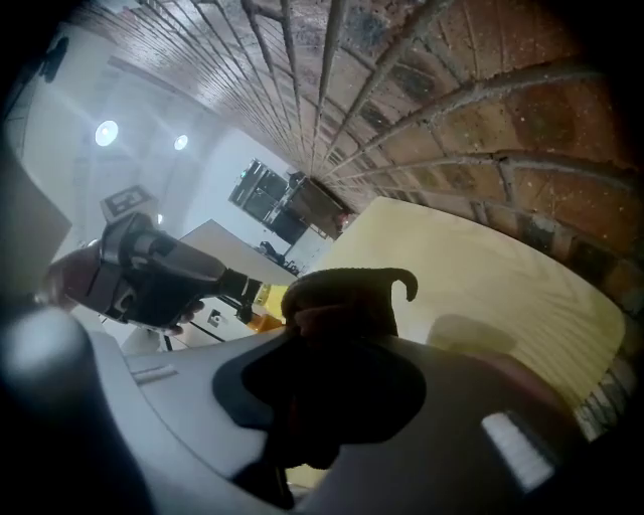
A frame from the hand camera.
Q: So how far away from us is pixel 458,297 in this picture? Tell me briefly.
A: Somewhere near 0.140 metres.
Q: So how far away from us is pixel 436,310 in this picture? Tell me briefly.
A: Somewhere near 0.155 metres.
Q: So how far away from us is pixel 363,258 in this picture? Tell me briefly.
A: Somewhere near 0.356 metres.
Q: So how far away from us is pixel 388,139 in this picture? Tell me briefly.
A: Somewhere near 0.189 metres.
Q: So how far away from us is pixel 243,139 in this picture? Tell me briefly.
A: Somewhere near 3.917 metres.
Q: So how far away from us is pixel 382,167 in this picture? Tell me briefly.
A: Somewhere near 0.292 metres.
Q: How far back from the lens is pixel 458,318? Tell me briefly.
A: Depth: 0.127 metres.
